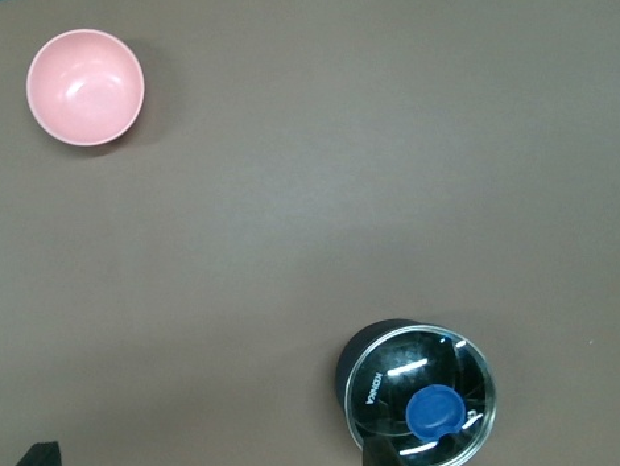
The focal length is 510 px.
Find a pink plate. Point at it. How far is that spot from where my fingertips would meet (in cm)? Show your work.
Where the fingertips would meet: at (213, 449), depth ≈ 16.4 cm
Pink plate: at (83, 77), depth ≈ 63.5 cm
Ahead = object depth - fingertip depth = 63.5 - 16.4 = 47.1 cm
Right of the fingertips ≈ -19.4 cm
Down from the fingertips ≈ -29.2 cm
Distance = √(ahead² + right² + down²) = √(47.1² + (-19.4)² + (-29.2)²) = 58.7 cm
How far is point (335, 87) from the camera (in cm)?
64.9
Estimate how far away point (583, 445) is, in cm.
66.6
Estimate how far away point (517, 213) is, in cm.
65.5
